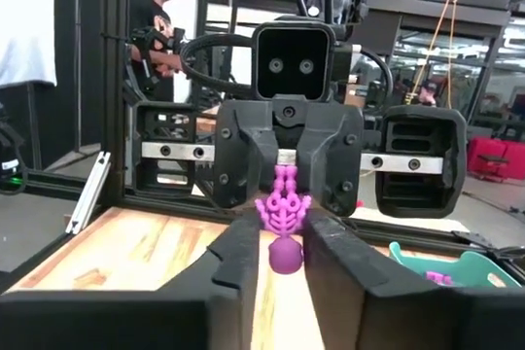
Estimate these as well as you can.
Prompt: How far away is the round skull from the hand's fingertips?
Response: 1.1 cm

Prompt: Where does the ribs sit laterally compared with the fingertips?
Response: 0.1 cm left

